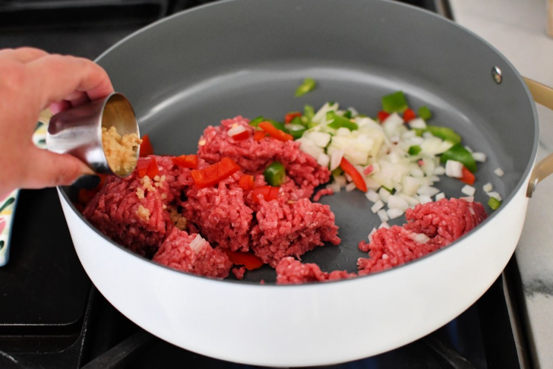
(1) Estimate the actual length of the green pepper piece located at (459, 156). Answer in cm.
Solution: 2.2
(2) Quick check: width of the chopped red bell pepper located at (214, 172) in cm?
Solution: 1.2
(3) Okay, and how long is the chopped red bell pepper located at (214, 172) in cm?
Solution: 2.8
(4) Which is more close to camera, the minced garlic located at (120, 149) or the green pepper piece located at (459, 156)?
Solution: minced garlic
